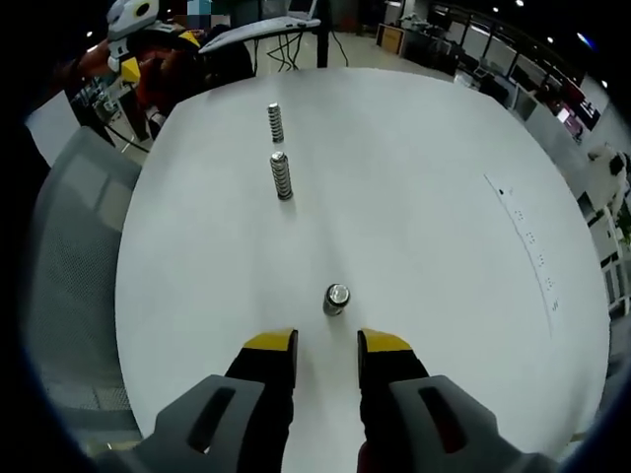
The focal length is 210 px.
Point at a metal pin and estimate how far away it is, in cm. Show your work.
Pixel: (338, 295)
Opposite edges: (324, 300), (349, 300)
Span in the image = 349 - 324 = 25 px
True span ≈ 1.5 cm
Distance = focal length * true span / span in the image = 210 * 1.5 / 25 = 12.6 cm
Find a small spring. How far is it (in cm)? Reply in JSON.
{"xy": [279, 162], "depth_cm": 16.7}
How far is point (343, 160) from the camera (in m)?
0.25
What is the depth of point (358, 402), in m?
0.14
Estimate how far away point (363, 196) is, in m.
0.22
